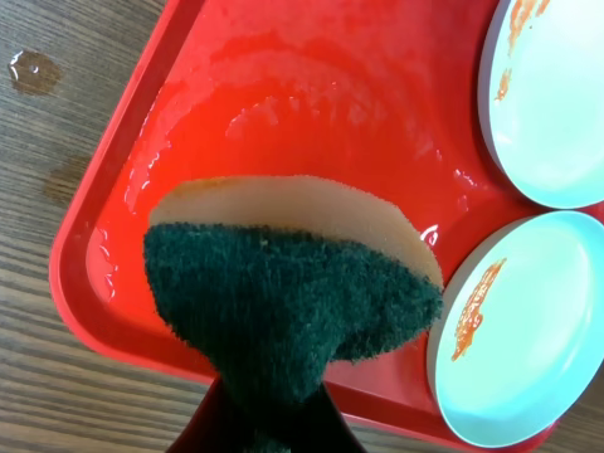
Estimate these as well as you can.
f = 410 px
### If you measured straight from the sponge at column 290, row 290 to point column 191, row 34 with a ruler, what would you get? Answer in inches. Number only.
6.3

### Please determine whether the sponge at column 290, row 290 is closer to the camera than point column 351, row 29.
yes

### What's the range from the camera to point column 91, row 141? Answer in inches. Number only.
7.0

